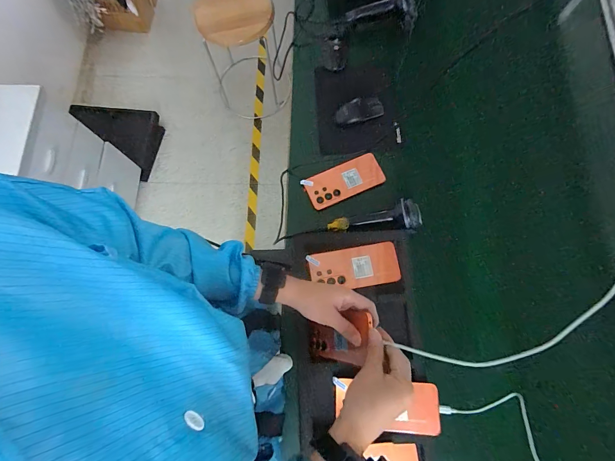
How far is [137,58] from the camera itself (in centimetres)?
158.9

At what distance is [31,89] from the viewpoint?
2.994ft

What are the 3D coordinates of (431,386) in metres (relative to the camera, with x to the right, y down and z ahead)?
(0.208, 0.262, 0.510)

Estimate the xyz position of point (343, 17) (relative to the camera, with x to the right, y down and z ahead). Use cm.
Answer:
(8.9, -52.0, 74.2)

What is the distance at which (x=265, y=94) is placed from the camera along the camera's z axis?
152.8 centimetres

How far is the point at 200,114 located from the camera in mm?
1493

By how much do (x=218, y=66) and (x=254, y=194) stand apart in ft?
2.35

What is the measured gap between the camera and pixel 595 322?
26.58 inches

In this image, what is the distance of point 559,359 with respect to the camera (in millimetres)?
707

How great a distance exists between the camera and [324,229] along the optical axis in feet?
2.06

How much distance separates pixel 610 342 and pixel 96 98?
2139 mm

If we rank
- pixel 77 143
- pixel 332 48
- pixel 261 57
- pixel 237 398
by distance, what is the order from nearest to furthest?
pixel 237 398
pixel 332 48
pixel 77 143
pixel 261 57

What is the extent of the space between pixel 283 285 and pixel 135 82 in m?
1.65

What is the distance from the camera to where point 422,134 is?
2.266ft

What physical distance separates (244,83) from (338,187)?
3.785 feet

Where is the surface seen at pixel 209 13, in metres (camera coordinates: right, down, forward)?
(-0.369, -0.820, 1.146)

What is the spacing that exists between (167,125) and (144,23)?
1.768 feet

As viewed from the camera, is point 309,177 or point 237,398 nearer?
point 237,398

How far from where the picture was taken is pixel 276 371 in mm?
466

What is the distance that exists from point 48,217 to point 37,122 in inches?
40.91

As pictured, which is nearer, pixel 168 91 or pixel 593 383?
pixel 593 383

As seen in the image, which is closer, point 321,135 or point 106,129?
point 321,135

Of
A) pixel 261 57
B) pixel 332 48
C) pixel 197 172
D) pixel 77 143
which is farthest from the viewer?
pixel 261 57
